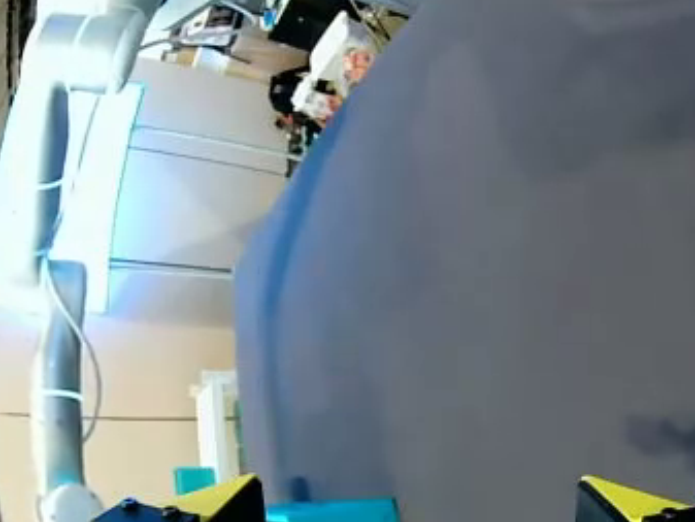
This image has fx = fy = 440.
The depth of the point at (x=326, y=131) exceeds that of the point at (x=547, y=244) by 45.4 cm.
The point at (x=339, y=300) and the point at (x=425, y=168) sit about 24.5 cm from each other.
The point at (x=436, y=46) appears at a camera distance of 52.7 cm.
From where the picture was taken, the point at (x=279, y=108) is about 291.5 cm away.
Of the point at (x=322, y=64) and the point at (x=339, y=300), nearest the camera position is the point at (x=339, y=300).
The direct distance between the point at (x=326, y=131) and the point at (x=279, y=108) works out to 232.5 cm.
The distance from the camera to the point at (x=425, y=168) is 50.7 cm.
